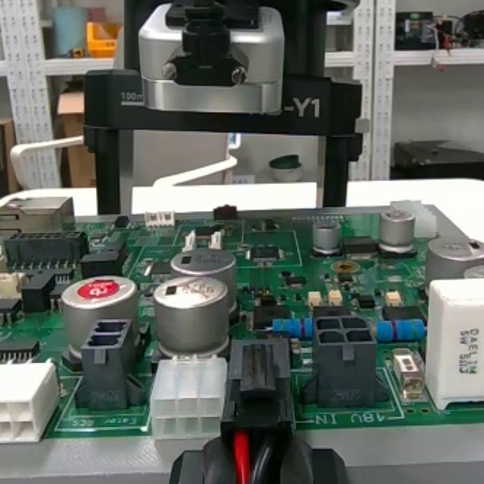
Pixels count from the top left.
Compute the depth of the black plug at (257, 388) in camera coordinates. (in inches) Relative to the camera, the black plug at (257, 388) sits at a depth of 4.3 in.
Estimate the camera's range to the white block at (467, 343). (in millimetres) From the viewpoint of this photo, the white block at (467, 343) is 118 mm away.
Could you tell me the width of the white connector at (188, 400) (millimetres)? The breadth of the white connector at (188, 400) is about 14 mm.
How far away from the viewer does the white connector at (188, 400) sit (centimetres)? The white connector at (188, 400) is at a depth of 11.1 cm.
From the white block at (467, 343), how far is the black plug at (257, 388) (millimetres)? Taking depth into account, the white block at (467, 343) and the black plug at (257, 388) are 45 mm apart.
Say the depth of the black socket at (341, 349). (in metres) Looking through the camera, the black socket at (341, 349) is about 0.119 m away.
